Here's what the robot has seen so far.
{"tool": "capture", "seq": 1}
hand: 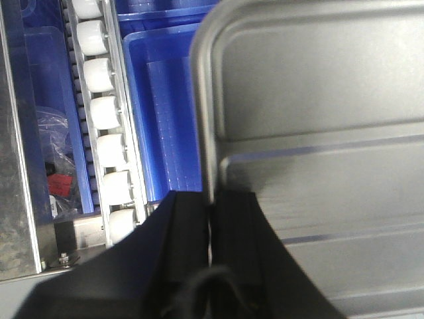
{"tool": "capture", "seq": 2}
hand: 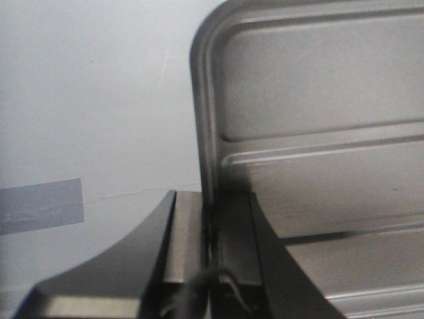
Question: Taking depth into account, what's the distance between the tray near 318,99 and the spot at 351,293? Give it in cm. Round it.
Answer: 8 centimeters

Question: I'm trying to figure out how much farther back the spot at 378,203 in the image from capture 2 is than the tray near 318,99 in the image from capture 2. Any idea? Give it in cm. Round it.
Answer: 2 centimeters

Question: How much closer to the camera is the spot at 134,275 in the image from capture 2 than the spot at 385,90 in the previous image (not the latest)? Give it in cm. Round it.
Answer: 5 centimeters

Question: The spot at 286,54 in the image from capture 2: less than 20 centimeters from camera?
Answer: Yes

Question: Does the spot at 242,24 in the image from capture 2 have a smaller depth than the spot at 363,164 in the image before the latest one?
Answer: Yes

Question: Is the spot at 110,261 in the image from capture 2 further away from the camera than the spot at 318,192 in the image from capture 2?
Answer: No

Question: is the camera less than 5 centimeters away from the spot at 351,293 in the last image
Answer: No

